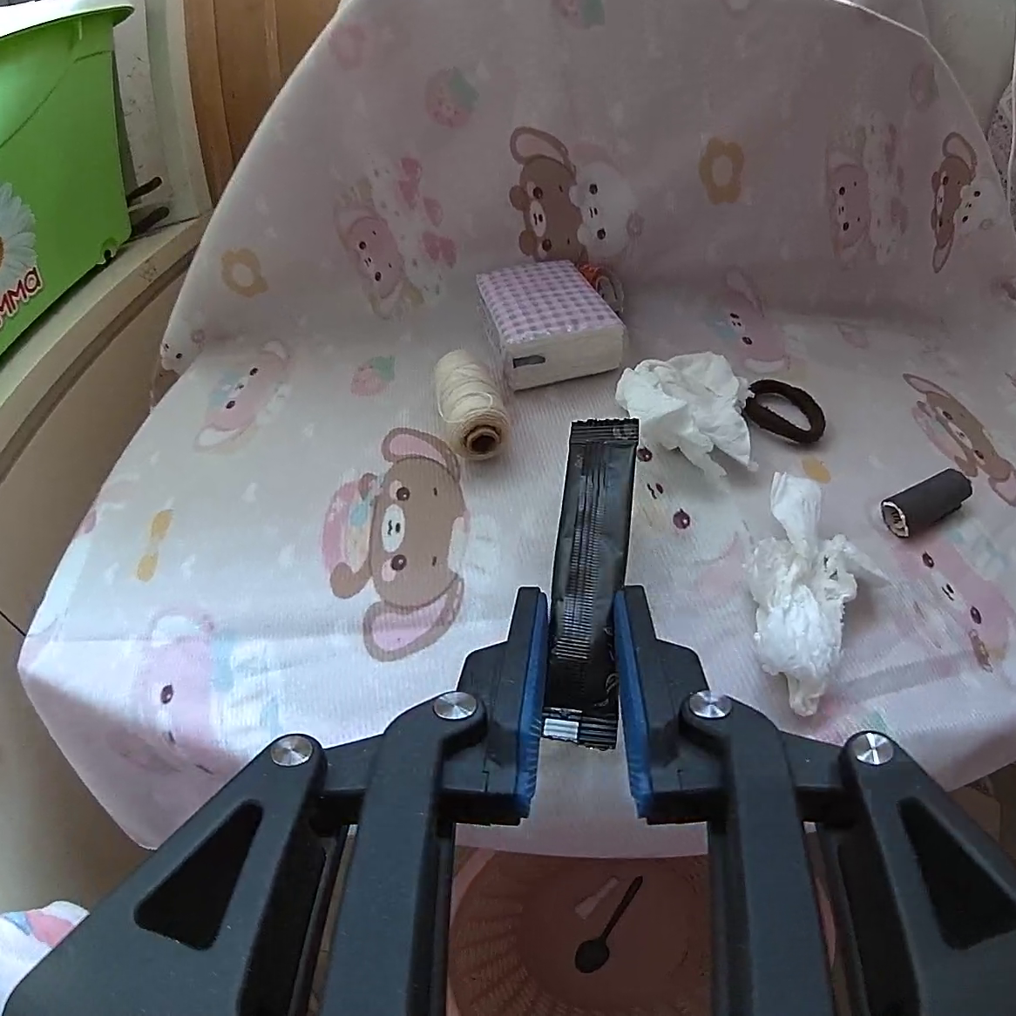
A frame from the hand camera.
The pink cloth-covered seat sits 16.5cm from the camera.
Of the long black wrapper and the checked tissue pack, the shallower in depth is the long black wrapper.
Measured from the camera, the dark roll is 17.5cm away.
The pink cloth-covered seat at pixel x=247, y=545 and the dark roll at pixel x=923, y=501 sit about 25.3cm from each other.
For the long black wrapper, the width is 1.8cm.
